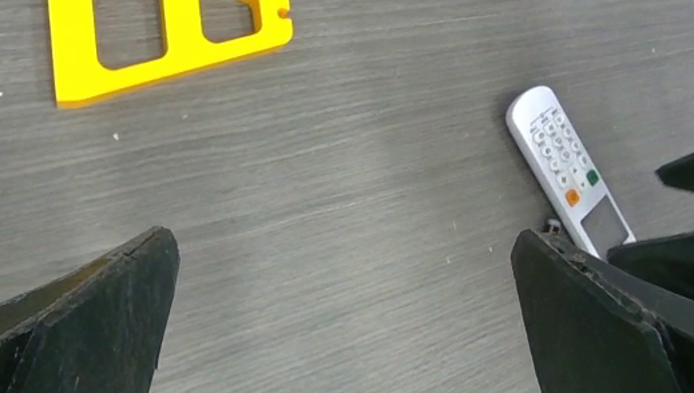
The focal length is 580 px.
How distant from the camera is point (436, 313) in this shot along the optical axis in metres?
0.363

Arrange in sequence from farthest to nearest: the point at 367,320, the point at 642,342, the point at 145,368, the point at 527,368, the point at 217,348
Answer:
the point at 527,368 > the point at 367,320 > the point at 217,348 > the point at 145,368 > the point at 642,342

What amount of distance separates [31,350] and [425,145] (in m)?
0.312

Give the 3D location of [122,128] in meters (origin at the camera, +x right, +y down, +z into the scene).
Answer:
(-0.116, -0.035, 0.299)

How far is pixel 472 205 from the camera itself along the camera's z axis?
0.384 metres

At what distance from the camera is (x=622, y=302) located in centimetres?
9.4

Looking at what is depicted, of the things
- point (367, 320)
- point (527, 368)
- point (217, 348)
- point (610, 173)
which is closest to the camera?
point (217, 348)

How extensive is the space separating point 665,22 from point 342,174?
1.138ft

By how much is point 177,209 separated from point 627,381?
10.04 inches

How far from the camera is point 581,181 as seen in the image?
39.6cm

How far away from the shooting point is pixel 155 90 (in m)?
0.308

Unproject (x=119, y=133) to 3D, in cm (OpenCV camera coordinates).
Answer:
(-11.7, -3.3, 29.9)

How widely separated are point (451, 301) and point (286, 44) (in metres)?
0.189

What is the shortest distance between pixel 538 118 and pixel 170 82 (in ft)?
0.782

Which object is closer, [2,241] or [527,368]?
[2,241]

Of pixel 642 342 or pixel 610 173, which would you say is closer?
pixel 642 342

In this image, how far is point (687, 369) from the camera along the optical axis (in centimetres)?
7.4

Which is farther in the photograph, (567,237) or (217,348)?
(567,237)

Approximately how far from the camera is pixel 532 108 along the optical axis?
389mm

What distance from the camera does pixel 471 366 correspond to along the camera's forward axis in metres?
0.370

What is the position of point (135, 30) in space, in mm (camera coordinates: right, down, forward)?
(-113, -89, 307)

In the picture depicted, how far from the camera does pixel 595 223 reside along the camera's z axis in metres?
0.405

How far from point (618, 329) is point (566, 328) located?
0.075 feet
